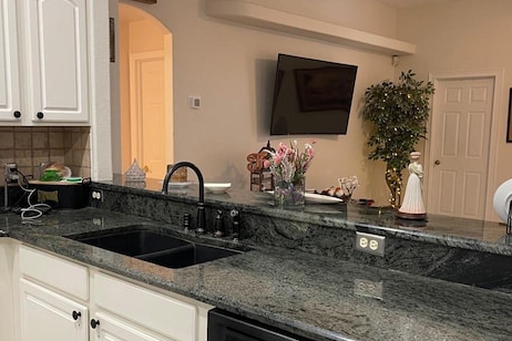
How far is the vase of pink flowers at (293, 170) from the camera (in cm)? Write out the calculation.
Edges: (290, 141), (289, 206)
Actual size: about 27.9 cm
Size in the image = sqrt((290 - 289)^2 + (206 - 141)^2) = 65 px
Focal length: about 530 px
Distance = focal length * actual size / size in the image = 530 * 27.9 / 65 = 227.5 cm
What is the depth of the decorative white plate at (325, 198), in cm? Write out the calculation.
Edges: (303, 196), (343, 201)
Actual size: about 17.8 cm
Size in the image = sqrt((343 - 303)^2 + (201 - 196)^2) = 40 px
Distance = focal length * actual size / size in the image = 530 * 17.8 / 40 = 235.8 cm
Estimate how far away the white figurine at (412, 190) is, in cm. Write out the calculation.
Edges: (419, 152), (411, 220)
Actual size: about 24.9 cm
Size in the image = sqrt((419 - 411)^2 + (220 - 152)^2) = 68 px
Distance = focal length * actual size / size in the image = 530 * 24.9 / 68 = 194.1 cm
